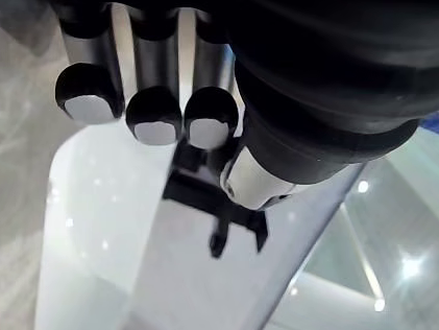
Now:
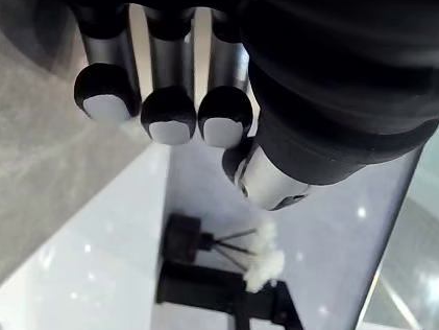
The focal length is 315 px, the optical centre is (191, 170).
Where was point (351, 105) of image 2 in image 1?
on the gripper
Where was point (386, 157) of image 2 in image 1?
on the gripper
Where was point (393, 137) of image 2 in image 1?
on the gripper
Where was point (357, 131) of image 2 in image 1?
on the gripper
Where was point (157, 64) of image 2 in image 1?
on the gripper
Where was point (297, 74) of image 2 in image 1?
on the gripper
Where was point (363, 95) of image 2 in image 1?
on the gripper
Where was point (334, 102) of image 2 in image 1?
on the gripper
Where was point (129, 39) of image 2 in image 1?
on the gripper
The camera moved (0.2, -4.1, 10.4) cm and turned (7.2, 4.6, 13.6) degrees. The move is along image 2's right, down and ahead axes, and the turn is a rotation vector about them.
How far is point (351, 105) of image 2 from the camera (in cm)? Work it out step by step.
Same point in image 1: it moves with the camera, so can't triangulate
Depth: about 5.9 cm
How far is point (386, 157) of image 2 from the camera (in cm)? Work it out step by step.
Same point in image 1: it moves with the camera, so can't triangulate
Depth: about 7.3 cm
